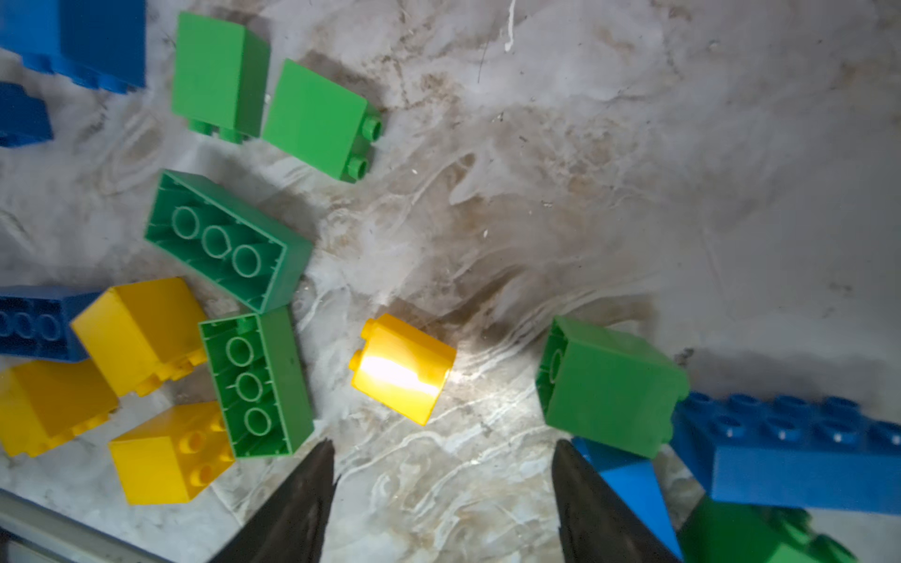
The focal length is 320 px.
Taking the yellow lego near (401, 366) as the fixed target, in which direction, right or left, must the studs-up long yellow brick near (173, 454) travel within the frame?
Right
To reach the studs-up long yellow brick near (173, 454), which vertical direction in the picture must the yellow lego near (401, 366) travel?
Down
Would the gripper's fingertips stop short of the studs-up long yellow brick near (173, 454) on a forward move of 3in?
No
